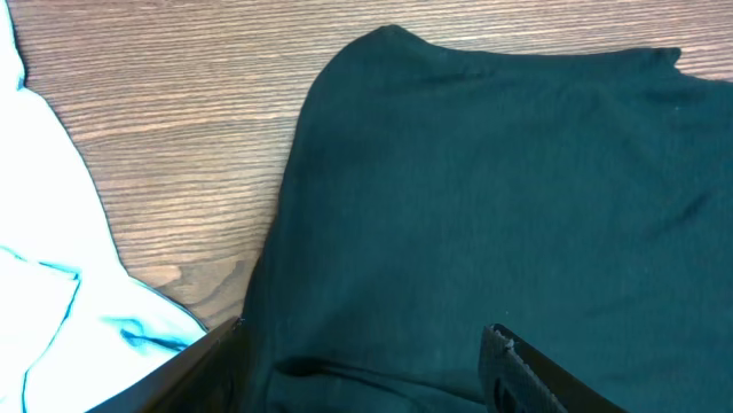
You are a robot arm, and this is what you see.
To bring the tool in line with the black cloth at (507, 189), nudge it right.
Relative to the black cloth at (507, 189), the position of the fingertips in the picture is lower.
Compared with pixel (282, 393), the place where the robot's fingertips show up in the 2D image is higher.
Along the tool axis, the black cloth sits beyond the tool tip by 0.15 m.
